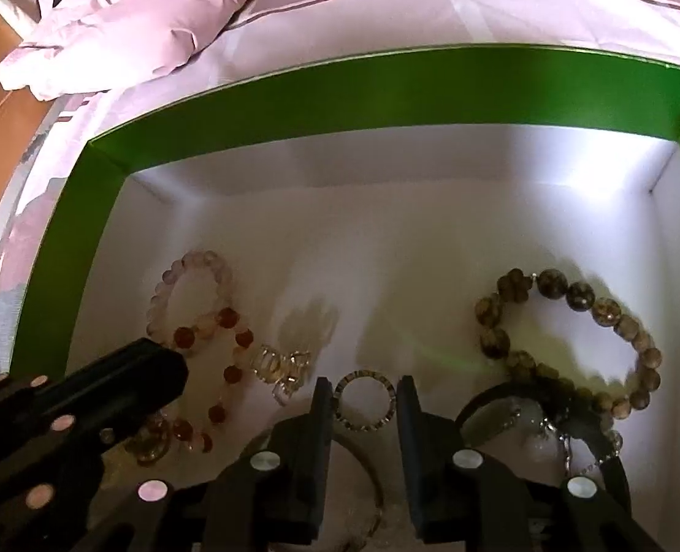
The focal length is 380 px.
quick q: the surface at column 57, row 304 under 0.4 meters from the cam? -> yes
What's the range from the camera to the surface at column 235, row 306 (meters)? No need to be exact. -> 0.17 meters
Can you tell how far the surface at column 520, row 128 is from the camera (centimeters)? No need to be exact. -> 12 centimeters
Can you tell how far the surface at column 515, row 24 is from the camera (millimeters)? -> 174 millimeters
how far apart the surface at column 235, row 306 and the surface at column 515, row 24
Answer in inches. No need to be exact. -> 9 inches
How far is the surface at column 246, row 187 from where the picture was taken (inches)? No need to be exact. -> 7 inches
